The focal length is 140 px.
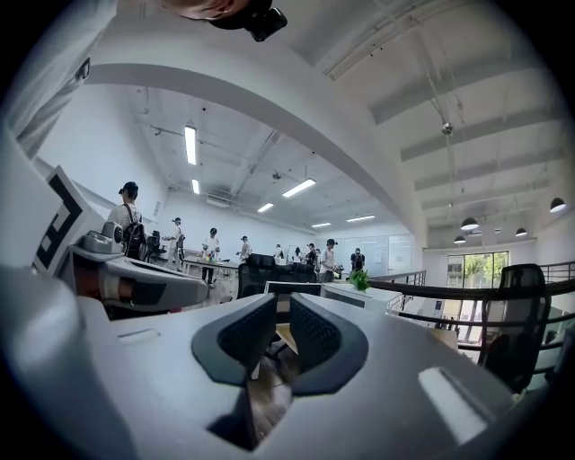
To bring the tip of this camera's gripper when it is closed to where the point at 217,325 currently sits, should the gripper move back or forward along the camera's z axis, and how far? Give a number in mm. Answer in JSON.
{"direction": "back", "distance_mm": 56}

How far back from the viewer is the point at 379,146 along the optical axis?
1.941 metres

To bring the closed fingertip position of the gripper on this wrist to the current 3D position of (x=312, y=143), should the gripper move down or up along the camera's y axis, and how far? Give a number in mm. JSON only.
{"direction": "up", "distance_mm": 808}

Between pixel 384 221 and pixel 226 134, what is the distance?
5.834 m

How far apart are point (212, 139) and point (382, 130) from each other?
11.581ft

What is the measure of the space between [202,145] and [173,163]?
1332mm

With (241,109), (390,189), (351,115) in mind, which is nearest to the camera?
(241,109)

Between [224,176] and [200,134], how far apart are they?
1794 millimetres

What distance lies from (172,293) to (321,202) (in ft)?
18.159

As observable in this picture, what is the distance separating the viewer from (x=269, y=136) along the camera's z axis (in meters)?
2.380

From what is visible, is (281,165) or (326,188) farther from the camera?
(326,188)

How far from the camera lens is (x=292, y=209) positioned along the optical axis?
5.734 metres

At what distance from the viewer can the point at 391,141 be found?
2150 millimetres

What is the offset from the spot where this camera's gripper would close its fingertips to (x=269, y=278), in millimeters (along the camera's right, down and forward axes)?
(-214, 591, 1541)

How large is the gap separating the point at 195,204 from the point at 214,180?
1.452 metres

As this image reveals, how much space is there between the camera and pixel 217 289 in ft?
11.651

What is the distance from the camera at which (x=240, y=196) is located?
549.1 centimetres

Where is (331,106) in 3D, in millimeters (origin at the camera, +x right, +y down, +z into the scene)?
(507, -1379, 1209)

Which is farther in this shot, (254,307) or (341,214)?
(341,214)

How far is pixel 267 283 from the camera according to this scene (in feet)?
2.363

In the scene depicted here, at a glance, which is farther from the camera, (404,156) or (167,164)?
(167,164)

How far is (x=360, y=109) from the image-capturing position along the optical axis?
1.632m

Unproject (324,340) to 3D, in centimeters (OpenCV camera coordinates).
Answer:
(2.1, 6.3, 6.1)

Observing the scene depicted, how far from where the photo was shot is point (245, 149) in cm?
285.6

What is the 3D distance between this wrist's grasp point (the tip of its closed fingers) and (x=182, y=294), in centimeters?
9.3

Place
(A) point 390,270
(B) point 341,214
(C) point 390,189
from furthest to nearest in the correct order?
(B) point 341,214, (A) point 390,270, (C) point 390,189

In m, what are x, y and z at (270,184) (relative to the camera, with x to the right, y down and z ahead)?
(-0.543, -1.469, 4.557)
